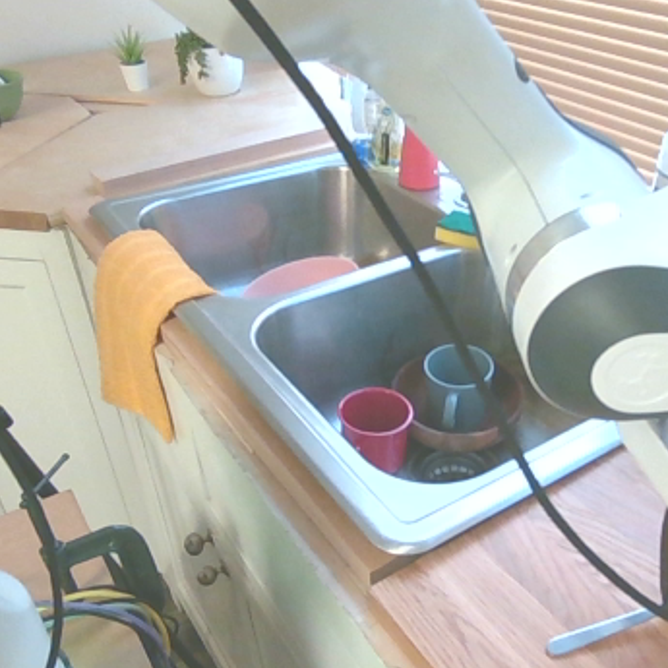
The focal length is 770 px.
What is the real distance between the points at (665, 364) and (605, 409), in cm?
3.3
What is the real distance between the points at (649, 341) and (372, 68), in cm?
17.1
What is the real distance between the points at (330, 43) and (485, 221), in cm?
17.0
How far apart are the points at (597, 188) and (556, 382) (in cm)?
9.8
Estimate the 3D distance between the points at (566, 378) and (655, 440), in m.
0.19
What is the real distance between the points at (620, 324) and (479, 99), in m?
0.14
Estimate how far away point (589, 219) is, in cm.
34.4
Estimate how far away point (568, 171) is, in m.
0.38
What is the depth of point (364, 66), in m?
0.34
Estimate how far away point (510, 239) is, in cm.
38.2
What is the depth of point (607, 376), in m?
0.33
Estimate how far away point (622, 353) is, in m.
0.32
